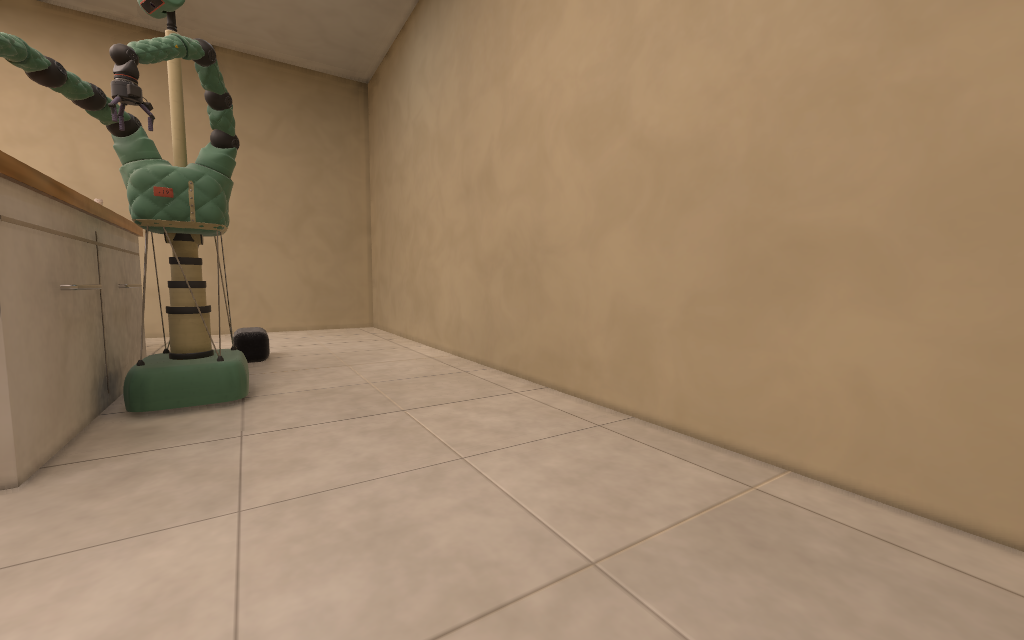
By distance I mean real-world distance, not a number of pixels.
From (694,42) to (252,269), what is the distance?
4.752 metres

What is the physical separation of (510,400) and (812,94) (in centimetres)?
157.4

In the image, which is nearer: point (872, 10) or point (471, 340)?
point (872, 10)

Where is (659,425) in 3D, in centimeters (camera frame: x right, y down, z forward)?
(58.6, 41.9, 166.3)

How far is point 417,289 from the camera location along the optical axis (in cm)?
394.7

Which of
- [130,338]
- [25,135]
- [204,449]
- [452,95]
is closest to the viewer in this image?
[204,449]

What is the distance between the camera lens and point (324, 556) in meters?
0.858

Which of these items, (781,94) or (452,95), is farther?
(452,95)

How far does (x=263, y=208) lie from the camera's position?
15.264 ft

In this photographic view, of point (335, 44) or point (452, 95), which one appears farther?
point (335, 44)

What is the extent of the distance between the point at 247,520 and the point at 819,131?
1.792 meters

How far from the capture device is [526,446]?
1446 mm

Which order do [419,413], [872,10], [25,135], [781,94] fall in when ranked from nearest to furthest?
[872,10]
[781,94]
[419,413]
[25,135]

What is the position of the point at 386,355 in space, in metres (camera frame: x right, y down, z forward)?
(-0.980, 0.277, 3.268)

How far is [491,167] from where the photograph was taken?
2691 millimetres

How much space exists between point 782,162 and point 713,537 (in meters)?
1.065

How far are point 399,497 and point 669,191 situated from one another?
54.63 inches

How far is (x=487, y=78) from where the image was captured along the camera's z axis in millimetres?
2687

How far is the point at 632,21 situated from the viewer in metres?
1.693

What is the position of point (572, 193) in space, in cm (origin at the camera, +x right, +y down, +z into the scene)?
(29.5, -61.7, 204.3)

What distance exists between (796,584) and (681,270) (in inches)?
40.45

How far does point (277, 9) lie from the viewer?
3749 millimetres

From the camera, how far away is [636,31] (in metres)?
1.678
